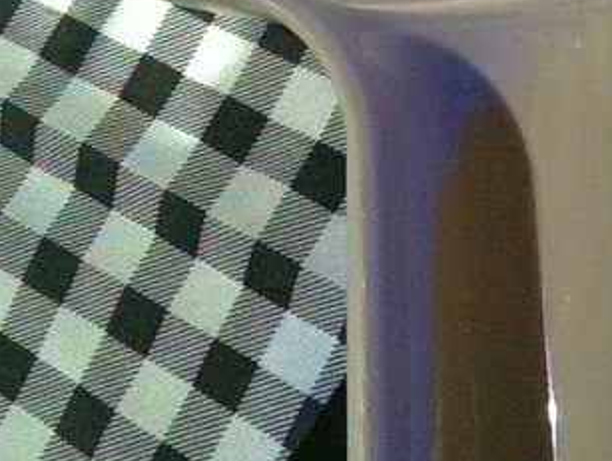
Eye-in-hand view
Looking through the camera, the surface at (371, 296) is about 7.4 cm away.
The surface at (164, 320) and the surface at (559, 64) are 9.0 cm apart.
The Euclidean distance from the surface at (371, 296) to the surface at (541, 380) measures 2.2 cm.
